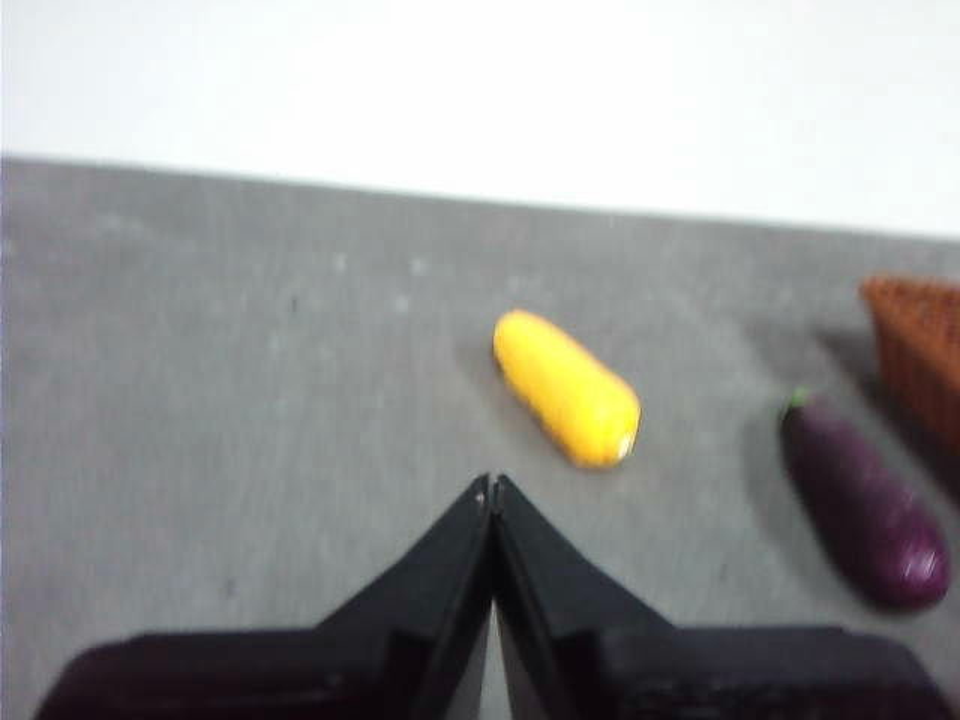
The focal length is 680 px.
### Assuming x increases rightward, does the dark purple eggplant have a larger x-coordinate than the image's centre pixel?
yes

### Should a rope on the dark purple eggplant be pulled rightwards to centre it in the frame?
no

